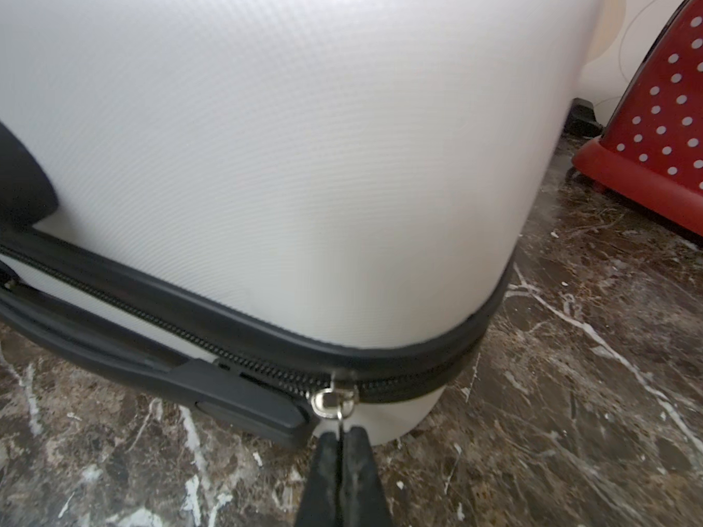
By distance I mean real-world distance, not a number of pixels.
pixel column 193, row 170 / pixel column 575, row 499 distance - 220 mm
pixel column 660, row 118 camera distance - 299 mm
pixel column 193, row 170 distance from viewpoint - 65 mm
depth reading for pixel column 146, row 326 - 108 mm
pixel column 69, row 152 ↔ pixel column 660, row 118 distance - 406 mm
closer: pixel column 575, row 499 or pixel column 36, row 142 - pixel column 36, row 142
